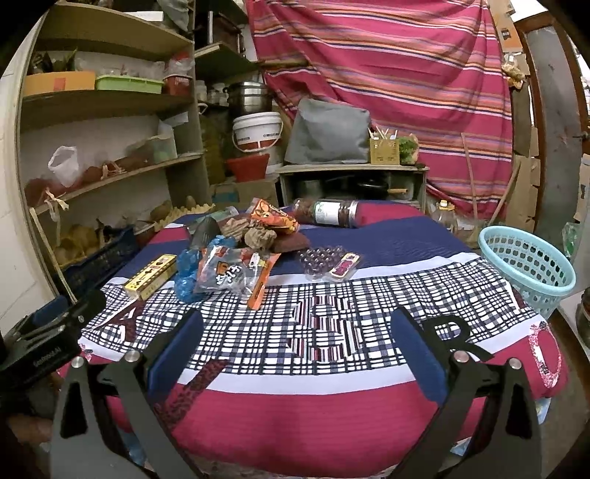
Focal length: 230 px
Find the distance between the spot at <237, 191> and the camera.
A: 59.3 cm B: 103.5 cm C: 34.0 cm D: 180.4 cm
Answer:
B: 103.5 cm
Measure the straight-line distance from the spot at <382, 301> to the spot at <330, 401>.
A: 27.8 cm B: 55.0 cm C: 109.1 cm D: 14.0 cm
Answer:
D: 14.0 cm
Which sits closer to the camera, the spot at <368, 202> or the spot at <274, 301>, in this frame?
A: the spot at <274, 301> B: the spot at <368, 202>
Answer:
A: the spot at <274, 301>
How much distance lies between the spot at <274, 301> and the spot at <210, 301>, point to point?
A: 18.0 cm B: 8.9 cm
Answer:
B: 8.9 cm
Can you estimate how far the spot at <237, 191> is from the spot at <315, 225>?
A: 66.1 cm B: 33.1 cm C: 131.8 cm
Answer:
A: 66.1 cm
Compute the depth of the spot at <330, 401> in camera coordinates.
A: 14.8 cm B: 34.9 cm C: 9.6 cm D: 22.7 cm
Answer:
A: 14.8 cm
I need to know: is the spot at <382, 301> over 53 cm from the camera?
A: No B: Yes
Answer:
A: No
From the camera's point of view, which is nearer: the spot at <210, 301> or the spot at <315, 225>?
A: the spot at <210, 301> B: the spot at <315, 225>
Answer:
A: the spot at <210, 301>
